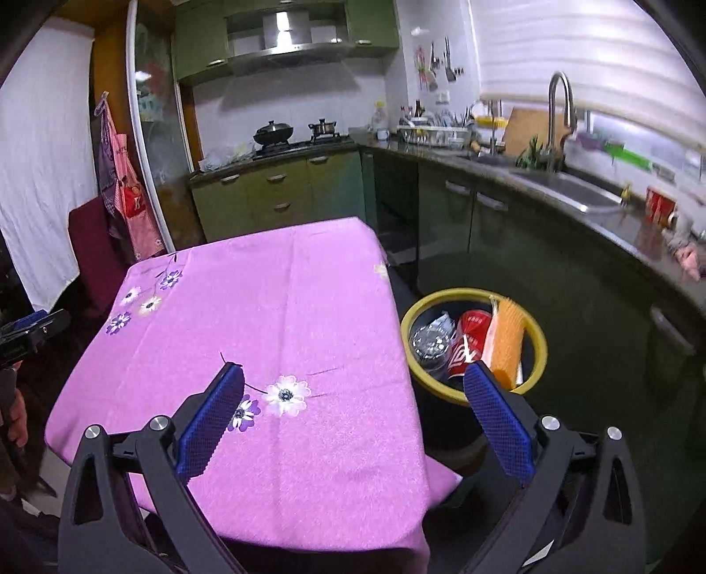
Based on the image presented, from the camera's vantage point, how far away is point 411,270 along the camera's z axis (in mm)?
1491

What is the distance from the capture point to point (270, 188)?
5.890 feet

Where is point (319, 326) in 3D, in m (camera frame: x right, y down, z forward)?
(-0.041, 0.046, 0.356)

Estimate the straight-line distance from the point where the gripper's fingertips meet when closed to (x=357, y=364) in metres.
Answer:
0.176

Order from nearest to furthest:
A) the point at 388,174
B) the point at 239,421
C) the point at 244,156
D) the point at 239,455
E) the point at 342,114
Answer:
the point at 239,455 → the point at 239,421 → the point at 388,174 → the point at 244,156 → the point at 342,114

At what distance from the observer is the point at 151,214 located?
1152 mm

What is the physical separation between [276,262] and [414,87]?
2.019m

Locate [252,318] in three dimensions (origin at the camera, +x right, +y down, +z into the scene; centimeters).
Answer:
(-14.4, 4.1, 38.0)

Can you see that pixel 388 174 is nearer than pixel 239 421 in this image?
No

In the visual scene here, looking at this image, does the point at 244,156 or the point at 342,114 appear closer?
the point at 244,156

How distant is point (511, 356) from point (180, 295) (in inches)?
22.47

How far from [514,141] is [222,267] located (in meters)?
1.329

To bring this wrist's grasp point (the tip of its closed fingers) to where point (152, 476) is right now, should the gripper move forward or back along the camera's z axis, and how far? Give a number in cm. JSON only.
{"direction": "back", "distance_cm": 8.7}

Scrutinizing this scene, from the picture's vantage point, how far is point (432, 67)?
4.536ft

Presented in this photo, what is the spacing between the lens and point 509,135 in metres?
1.018

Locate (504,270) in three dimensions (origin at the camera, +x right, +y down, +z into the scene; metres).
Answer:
(0.465, -0.063, 0.730)

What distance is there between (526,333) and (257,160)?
1892 millimetres

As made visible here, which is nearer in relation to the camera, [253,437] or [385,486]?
[385,486]

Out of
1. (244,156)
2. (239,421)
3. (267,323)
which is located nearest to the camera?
(239,421)

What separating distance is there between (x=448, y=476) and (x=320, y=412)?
0.171 meters

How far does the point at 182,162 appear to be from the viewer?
1.544 meters

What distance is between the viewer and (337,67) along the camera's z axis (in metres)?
1.790

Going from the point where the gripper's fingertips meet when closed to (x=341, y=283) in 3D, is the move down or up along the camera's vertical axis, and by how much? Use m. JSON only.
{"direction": "up", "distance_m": 0.048}

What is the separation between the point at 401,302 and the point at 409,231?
15.46 inches

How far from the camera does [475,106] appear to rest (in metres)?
1.224

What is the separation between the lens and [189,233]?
5.327 ft

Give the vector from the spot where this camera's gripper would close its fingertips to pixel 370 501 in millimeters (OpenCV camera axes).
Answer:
(15, 135, 44)
